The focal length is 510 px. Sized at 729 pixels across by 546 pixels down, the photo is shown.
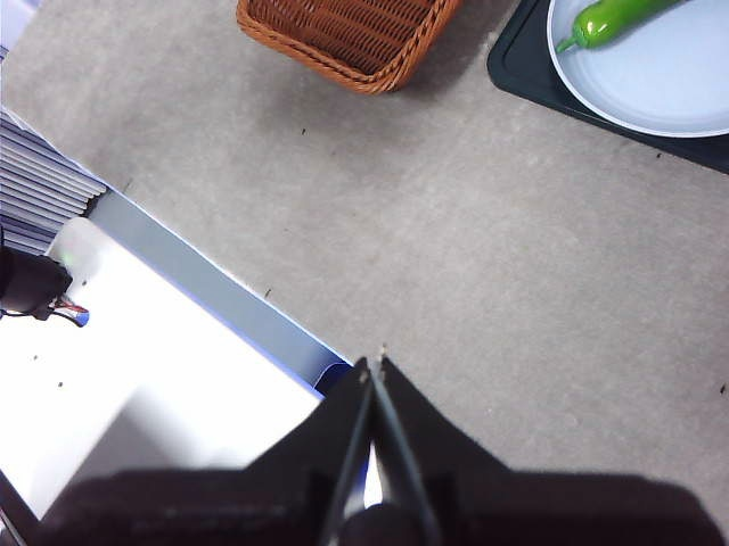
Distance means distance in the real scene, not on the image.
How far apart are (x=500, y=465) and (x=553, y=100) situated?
0.382 metres

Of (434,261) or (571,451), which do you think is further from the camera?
(434,261)

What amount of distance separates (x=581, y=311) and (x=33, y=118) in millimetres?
664

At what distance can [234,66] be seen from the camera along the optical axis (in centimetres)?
53.9

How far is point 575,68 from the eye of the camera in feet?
1.299

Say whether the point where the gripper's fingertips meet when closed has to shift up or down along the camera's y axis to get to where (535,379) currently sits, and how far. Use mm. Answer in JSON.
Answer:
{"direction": "down", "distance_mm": 47}

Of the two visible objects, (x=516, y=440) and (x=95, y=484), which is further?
(x=516, y=440)

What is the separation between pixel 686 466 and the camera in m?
0.321

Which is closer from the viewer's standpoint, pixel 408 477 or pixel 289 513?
pixel 289 513

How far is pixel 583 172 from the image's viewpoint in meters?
0.387

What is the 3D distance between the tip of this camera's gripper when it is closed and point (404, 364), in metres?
0.281

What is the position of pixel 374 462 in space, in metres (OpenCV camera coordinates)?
(0.000, 0.045, 0.120)

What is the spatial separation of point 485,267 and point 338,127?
0.193 metres

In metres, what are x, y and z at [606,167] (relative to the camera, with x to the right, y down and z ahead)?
(0.172, -0.077, 0.381)

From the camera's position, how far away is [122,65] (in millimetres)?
601

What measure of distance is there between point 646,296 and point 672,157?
0.338 feet

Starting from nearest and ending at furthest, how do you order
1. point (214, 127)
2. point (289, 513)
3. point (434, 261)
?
1. point (289, 513)
2. point (434, 261)
3. point (214, 127)

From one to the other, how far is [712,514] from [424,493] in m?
0.330

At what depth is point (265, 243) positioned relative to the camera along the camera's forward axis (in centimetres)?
47.3

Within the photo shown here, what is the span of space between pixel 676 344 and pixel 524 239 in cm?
12.2

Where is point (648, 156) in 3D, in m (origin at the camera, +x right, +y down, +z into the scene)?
(0.199, -0.083, 0.373)

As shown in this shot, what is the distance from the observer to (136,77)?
58.8cm

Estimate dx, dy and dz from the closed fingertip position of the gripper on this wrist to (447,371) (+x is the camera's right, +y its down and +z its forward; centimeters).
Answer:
(5.4, 4.6, 26.4)

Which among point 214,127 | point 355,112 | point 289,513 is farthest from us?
point 214,127

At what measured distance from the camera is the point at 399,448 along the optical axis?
0.296 ft

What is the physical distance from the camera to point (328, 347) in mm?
426

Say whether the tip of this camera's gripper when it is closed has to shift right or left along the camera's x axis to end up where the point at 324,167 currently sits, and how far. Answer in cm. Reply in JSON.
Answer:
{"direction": "left", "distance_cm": 4.6}
